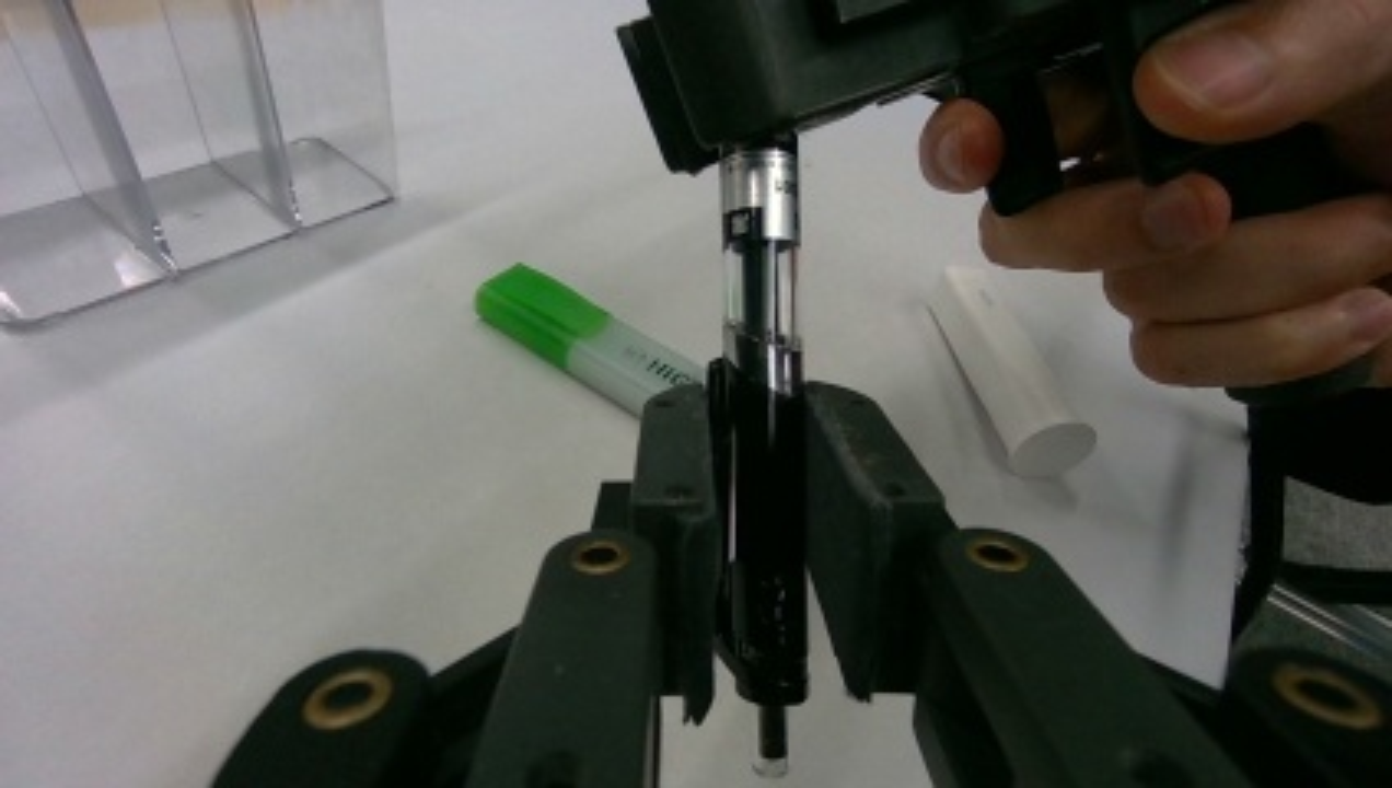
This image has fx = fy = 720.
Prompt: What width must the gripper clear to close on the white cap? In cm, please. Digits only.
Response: 2.5

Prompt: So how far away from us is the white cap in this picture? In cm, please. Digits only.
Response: 24.0

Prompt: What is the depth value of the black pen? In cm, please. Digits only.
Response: 9.2

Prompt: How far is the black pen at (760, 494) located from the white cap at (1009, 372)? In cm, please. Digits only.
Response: 17.9

